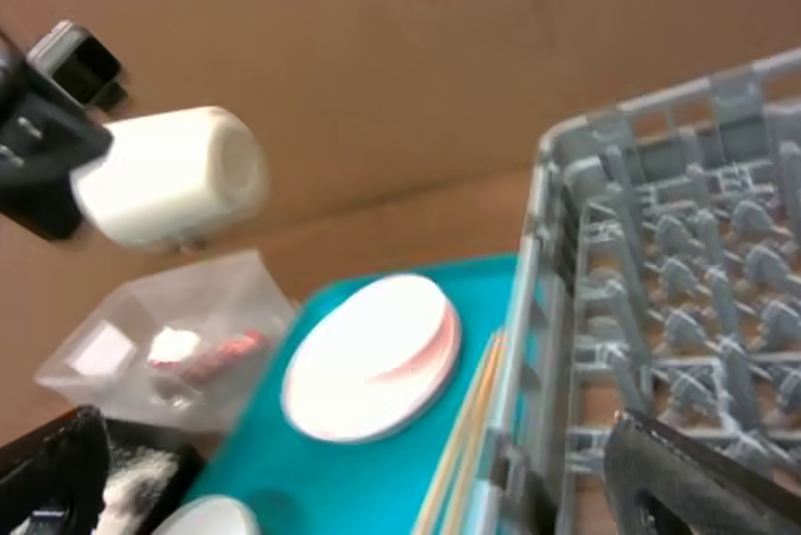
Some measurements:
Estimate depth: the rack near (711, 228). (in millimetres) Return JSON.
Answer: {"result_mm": 409}
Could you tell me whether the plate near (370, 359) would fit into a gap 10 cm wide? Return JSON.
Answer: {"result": false}
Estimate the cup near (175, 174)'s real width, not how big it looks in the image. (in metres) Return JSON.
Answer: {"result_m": 0.072}
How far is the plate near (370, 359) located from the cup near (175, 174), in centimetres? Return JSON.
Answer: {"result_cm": 27.9}
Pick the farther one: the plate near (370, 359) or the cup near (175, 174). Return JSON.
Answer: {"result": "plate"}
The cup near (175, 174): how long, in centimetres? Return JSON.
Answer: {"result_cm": 11.0}
